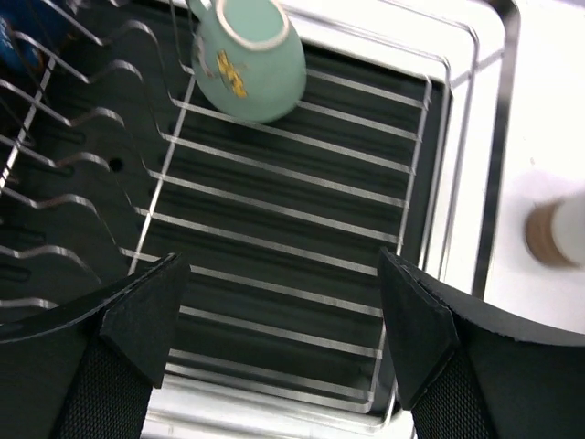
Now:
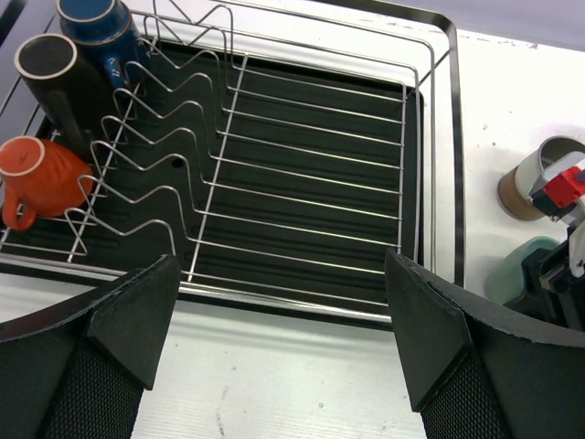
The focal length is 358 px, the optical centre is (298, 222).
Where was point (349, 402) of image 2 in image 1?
out of view
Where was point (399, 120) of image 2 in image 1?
[415, 133]
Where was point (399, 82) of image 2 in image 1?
[423, 76]
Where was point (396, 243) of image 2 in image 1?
hidden
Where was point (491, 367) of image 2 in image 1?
on the gripper
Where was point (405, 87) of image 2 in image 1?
[430, 83]
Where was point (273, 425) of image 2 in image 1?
out of view
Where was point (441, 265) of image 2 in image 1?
hidden
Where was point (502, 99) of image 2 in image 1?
[554, 101]
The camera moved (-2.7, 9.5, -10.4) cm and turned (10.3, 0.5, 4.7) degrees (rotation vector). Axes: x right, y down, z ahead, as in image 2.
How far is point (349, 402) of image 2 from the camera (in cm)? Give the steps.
Match in image 1: out of view, so can't triangulate
Depth ~ 35.0 cm
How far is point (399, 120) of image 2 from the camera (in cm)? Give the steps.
Match in image 1: (415, 133)
Lens distortion: small
With the camera's turn undone = (415, 133) rotated by (-10.3, -0.5, -4.7) degrees = (403, 190)
Parallax in y = 190 - 120 = 70 px
Pixels from centre = 190 - 222 = -32 px
Depth = (focal length * move down - pixels from centre * move ahead) / parallax = (358 * 9.5 - (-32) * (-10.4)) / 70 = (3401 - 332.8) / 70 = 3068.2 / 70 = 43.8 cm
